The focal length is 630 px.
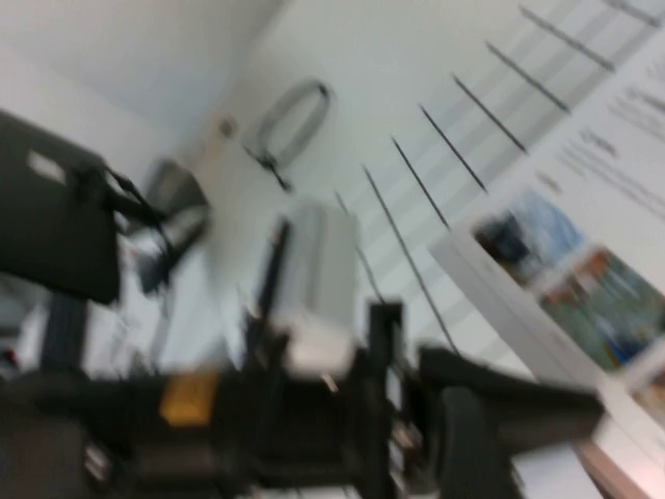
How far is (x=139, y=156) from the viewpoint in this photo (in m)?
1.564

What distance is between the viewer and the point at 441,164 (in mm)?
548

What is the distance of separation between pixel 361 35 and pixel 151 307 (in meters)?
0.484

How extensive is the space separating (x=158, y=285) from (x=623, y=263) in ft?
2.313

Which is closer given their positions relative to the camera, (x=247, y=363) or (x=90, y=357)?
(x=247, y=363)

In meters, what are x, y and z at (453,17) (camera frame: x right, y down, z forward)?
(0.125, -0.249, 0.642)

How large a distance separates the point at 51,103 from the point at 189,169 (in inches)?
21.83

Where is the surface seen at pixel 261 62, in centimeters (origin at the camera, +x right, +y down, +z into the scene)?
(-11.3, -33.1, 104.5)

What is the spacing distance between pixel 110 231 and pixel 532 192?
1.929 feet

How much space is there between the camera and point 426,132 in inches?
23.07

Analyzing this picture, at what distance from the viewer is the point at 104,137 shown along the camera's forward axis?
1512mm

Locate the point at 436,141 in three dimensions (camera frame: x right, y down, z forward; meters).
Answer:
(0.096, -0.109, 0.567)

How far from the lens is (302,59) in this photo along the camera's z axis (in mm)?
907

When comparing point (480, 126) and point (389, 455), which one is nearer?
point (389, 455)

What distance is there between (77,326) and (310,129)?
2.174 feet

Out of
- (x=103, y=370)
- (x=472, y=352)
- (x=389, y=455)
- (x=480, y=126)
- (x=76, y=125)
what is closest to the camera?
(x=389, y=455)

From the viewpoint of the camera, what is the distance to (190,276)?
2.847 ft

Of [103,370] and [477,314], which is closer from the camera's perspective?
[477,314]

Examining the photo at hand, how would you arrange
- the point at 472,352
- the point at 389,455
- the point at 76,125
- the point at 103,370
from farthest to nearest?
the point at 76,125, the point at 103,370, the point at 472,352, the point at 389,455

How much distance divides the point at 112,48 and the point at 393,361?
4.246 feet

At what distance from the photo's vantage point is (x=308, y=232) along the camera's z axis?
23.1cm

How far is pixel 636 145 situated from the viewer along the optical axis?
1.322 feet

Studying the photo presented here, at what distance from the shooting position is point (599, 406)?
0.782 feet
